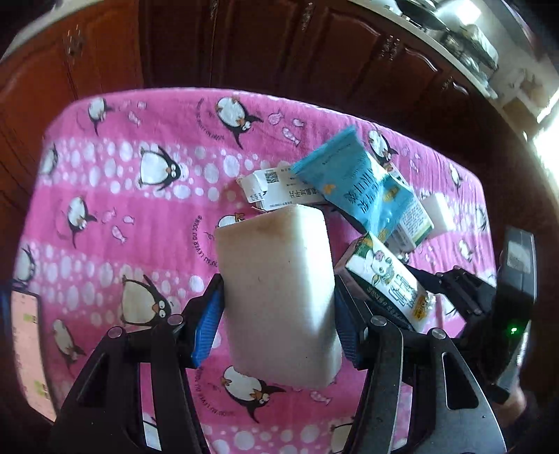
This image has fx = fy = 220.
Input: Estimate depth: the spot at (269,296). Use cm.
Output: 9.4
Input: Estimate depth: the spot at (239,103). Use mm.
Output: 215
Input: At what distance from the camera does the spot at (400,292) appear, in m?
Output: 0.173
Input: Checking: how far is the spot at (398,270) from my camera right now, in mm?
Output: 182
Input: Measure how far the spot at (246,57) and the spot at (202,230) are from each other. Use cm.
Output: 99.2
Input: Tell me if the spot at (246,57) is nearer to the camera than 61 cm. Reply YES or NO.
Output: NO
